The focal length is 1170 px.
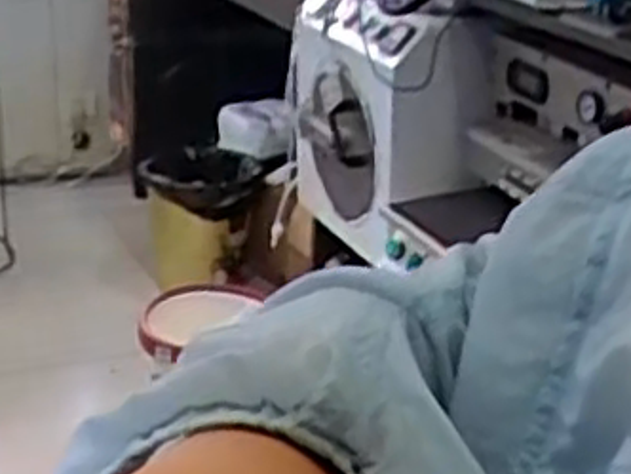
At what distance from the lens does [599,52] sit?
138.7 cm

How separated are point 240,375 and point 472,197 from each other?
1.352 metres

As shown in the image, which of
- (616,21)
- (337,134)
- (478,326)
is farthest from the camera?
(337,134)

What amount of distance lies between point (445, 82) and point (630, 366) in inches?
54.03

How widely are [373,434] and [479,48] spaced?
55.31 inches

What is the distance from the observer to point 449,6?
5.447 feet

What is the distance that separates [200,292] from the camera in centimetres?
185.3

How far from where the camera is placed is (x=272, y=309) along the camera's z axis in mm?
370

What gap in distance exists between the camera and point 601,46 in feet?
4.529

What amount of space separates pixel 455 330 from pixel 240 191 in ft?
6.657

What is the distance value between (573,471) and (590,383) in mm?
25

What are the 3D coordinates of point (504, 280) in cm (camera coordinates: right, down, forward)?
(5.1, 1.2, 31.7)

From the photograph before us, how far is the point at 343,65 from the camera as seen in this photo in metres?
1.835

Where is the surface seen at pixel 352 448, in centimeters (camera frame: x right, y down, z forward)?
(0.9, 4.9, 27.0)

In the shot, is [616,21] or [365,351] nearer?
[365,351]

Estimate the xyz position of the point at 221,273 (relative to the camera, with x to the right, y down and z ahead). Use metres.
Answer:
(-0.195, 0.075, 2.414)

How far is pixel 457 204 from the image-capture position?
1621mm

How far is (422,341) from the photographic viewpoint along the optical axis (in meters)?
0.340

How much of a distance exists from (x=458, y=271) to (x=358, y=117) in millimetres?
1452

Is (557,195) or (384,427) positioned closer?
(384,427)

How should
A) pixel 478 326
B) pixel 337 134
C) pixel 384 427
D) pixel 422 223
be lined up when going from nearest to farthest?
pixel 384 427 < pixel 478 326 < pixel 422 223 < pixel 337 134

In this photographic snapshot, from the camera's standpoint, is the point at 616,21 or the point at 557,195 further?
the point at 616,21

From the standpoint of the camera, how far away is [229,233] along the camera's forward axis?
2351 mm
